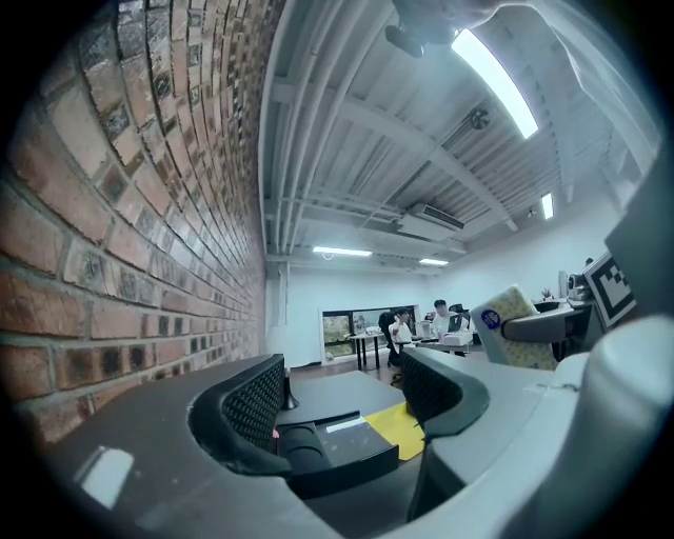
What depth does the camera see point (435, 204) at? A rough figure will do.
About 247 centimetres
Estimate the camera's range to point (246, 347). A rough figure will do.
About 120 centimetres
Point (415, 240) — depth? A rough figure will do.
About 323 centimetres
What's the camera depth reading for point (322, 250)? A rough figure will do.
About 279 centimetres
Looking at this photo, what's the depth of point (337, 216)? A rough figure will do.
About 252 centimetres
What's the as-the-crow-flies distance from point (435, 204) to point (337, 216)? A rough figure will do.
About 178 centimetres
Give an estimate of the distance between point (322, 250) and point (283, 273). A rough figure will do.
About 126 centimetres
